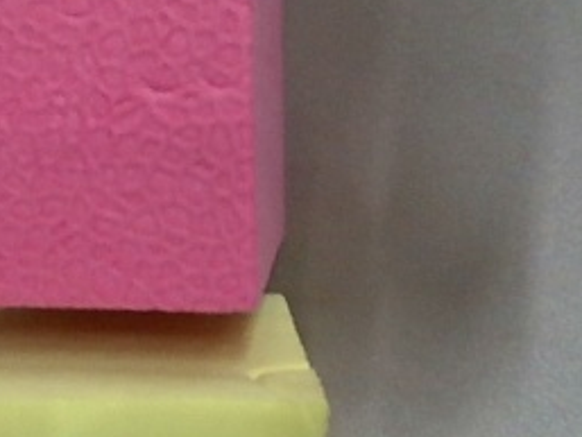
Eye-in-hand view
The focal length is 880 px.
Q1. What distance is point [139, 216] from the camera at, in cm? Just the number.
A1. 11.5

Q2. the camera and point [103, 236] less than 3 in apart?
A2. No.

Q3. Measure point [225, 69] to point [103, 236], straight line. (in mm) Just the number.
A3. 28

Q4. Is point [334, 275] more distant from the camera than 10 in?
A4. No.

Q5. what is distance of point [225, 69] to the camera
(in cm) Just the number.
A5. 11.3

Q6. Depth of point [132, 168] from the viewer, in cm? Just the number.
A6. 11.5

